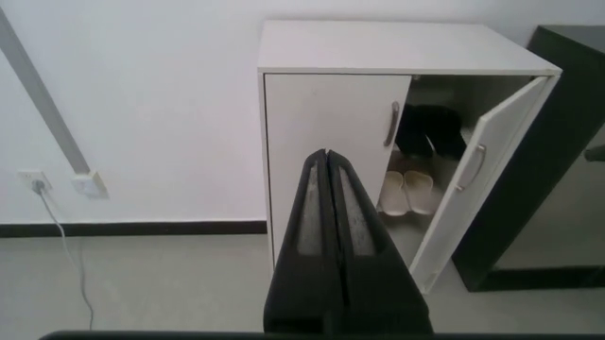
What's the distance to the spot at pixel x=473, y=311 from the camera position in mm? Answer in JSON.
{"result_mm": 1106}
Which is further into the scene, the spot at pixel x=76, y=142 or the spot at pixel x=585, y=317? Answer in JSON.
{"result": "spot at pixel x=585, y=317"}
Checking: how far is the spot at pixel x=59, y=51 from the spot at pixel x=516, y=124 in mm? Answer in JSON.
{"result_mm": 1074}
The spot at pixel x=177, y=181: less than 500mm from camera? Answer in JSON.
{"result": false}
